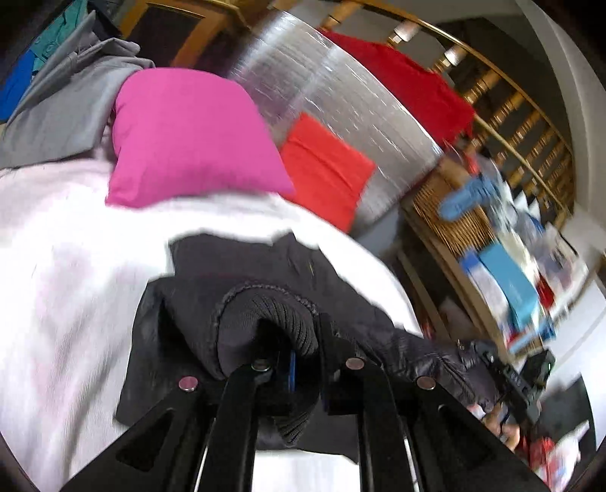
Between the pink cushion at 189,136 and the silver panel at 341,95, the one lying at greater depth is the silver panel.
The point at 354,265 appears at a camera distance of 70.0cm.
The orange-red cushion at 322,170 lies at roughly 84.9cm from the camera.
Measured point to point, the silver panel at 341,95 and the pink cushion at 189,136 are 71.9cm apart.
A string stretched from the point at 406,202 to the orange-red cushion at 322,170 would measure 49.9cm.
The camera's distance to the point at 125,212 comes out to 29.1cm.
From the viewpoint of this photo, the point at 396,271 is 125.3cm away.
